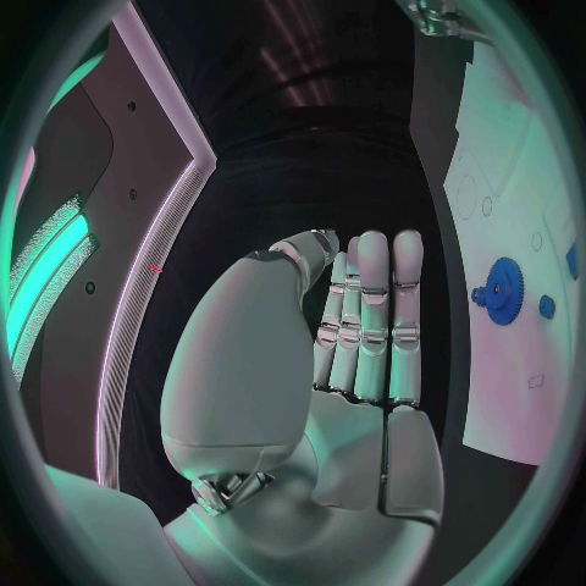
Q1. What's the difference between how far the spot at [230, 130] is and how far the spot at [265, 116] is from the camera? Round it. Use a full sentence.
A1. The spot at [230, 130] sits deeper in the scene than the spot at [265, 116], by 15 centimeters.

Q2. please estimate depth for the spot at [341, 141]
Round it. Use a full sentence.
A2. The estimated depth of the spot at [341, 141] from the camera is 89 centimeters.

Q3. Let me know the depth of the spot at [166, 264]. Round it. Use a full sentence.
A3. The spot at [166, 264] appears at a camera distance of 109 centimeters.

